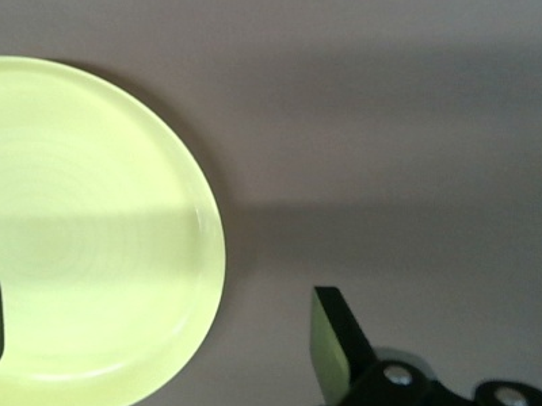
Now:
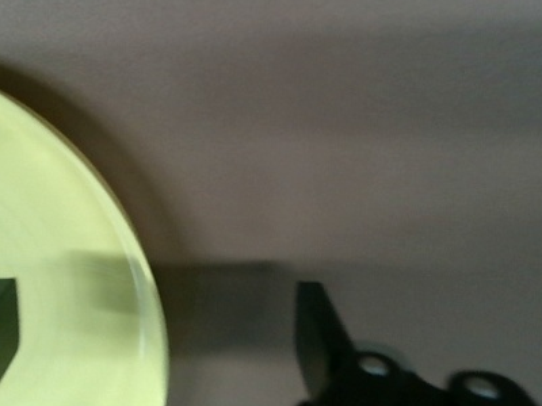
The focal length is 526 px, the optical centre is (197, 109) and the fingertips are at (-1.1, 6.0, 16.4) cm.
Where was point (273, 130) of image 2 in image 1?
[297, 115]
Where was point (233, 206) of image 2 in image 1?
[268, 166]
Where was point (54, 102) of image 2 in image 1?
[143, 95]
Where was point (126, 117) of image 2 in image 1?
[194, 105]
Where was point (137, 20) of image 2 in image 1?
[202, 39]
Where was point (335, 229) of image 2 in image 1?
[339, 181]
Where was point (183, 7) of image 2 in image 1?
[234, 30]
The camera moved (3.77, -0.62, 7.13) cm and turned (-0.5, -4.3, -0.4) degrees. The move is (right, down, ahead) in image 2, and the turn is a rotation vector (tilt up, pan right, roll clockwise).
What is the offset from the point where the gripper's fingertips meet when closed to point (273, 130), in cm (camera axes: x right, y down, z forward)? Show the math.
In image 1: (297, 115)
Lens distortion: small
Corrected for the turn = (297, 115) rotated by (0.5, 4.3, 0.4) degrees = (339, 111)
Parallax in x = 339 − 273 = 66 px
Pixels from centre = 339 − 197 = 142 px
Depth = (focal length × move right − pixels from centre × move ahead) / parallax = (526 × 3.77 − 142 × 7.13) / 66 = (1983.02 − 1012.46) / 66 = 970.56 / 66 = 14.7 cm
Right of the camera = (x − centre x) × depth / focal length = (273 − 197) × 14.7 / 526 = 2.1 cm
Down from the camera = (y − centre y) × depth / focal length = (130 − 109) × 14.7 / 526 = 0.6 cm
From the fingertips = (right, down, depth) − fingertips = (2.1, 0.6, 14.7) − (-1.1, 6.0, 16.4) = (3.2, -5.4, -1.7) cm
Between the fingers? no
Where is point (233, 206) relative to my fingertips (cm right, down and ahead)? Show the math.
In image 1: (268, 166)
Lens distortion: small
Corrected for the turn = (268, 166) rotated by (0.5, 4.3, 0.4) degrees = (308, 163)
Parallax in x = 308 − 233 = 75 px
Pixels from centre = 308 − 197 = 111 px
Depth = (focal length × move right − pixels from centre × move ahead) / parallax = (526 × 3.77 − 111 × 7.13) / 75 = (1983.02 − 791.43) / 75 = 1191.59 / 75 = 15.9 cm
Right of the camera = (x − centre x) × depth / focal length = (233 − 197) × 15.9 / 526 = 1.1 cm
Down from the camera = (y − centre y) × depth / focal length = (206 − 109) × 15.9 / 526 = 2.9 cm
From the fingertips = (right, down, depth) − fingertips = (1.1, 2.9, 15.9) − (-1.1, 6.0, 16.4) = (2.2, -3.1, -0.5) cm
Between the fingers? no
